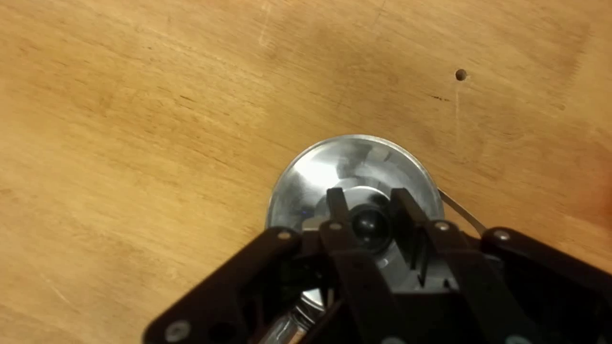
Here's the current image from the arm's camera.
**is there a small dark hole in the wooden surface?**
yes, near the upper right

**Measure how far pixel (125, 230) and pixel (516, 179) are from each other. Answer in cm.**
Approximately 30.5 cm

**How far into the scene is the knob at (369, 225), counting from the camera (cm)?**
Approximately 16.7 cm

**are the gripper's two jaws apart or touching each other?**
The jaws are apart, with a gap between them.

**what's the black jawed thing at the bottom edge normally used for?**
gripping and picking things up

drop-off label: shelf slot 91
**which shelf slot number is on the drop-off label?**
It's slot 91.

